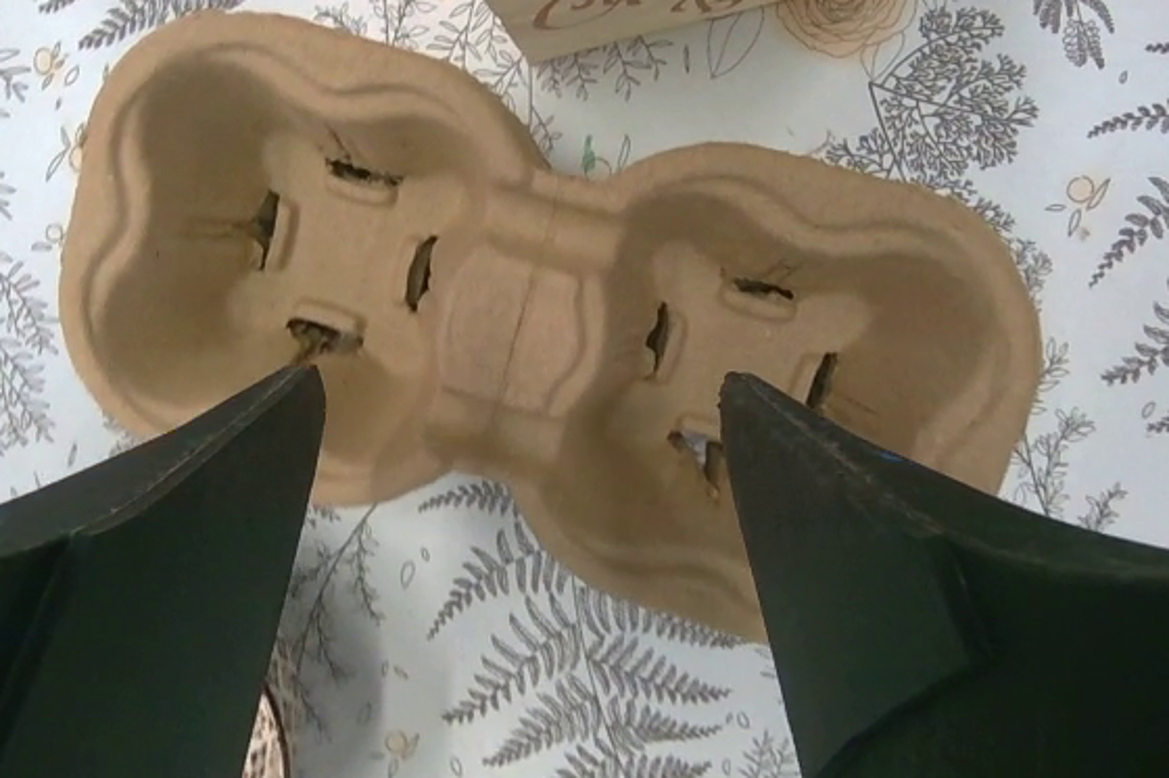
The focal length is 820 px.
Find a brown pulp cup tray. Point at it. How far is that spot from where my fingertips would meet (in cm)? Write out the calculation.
Where the fingertips would meet: at (518, 390), depth ≈ 14.9 cm
Brown pulp cup tray: at (303, 190), depth ≈ 22.2 cm
Forward = object depth − fingertip depth = 22.2 − 14.9 = 7.3 cm
Right of the fingertips ≈ -5.9 cm
Down from the fingertips ≈ -4.5 cm
Straight-line distance = √(forward² + right² + down²) = √(7.3² + (-5.9)² + (-4.5)²) = 10.4 cm
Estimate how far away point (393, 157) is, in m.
0.203
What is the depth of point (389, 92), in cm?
17.7
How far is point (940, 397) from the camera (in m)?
0.175
